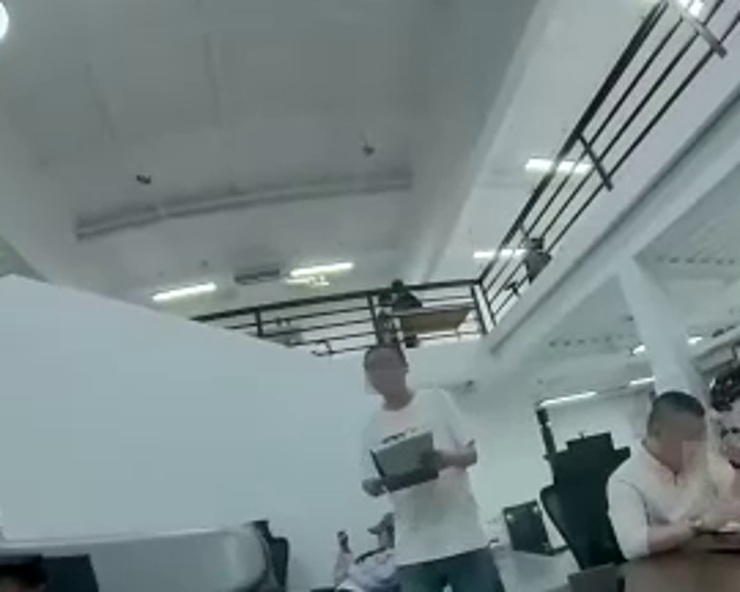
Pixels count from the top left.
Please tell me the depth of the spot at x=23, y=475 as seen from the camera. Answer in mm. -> 2267 millimeters or so.
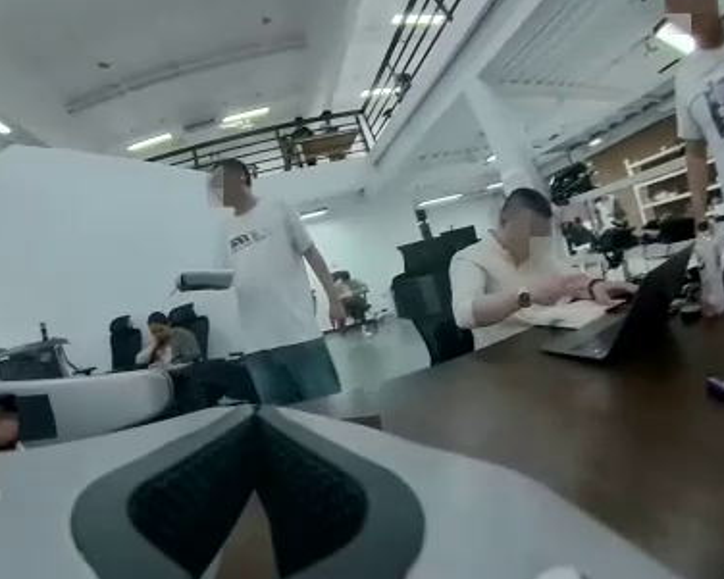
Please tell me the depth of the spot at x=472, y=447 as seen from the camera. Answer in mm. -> 468 millimeters or so.
